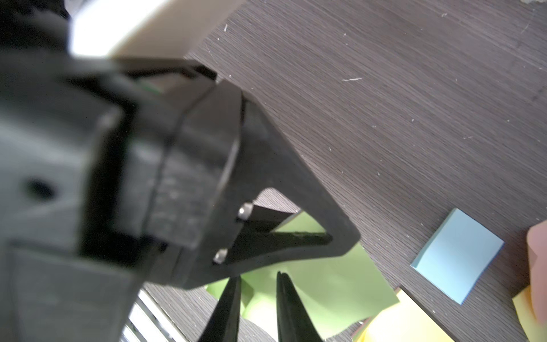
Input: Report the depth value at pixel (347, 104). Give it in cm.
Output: about 24 cm
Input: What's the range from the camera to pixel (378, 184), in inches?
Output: about 9 in
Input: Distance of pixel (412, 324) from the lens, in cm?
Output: about 20 cm
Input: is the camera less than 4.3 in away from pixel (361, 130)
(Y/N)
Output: N
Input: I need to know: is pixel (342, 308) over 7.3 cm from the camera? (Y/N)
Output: Y
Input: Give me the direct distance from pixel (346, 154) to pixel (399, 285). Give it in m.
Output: about 0.15 m
